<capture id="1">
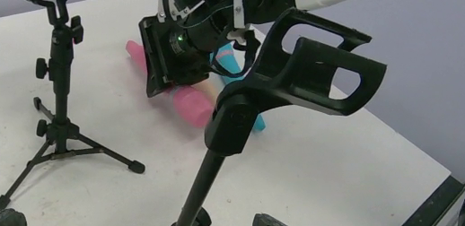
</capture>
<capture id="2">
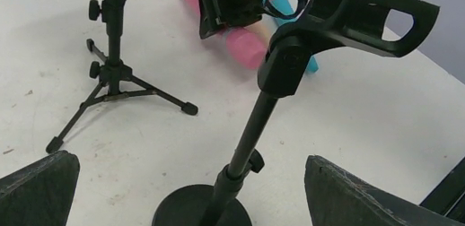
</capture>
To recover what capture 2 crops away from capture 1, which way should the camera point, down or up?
Up
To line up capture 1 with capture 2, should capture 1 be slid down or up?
Up
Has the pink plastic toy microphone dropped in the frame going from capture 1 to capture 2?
No
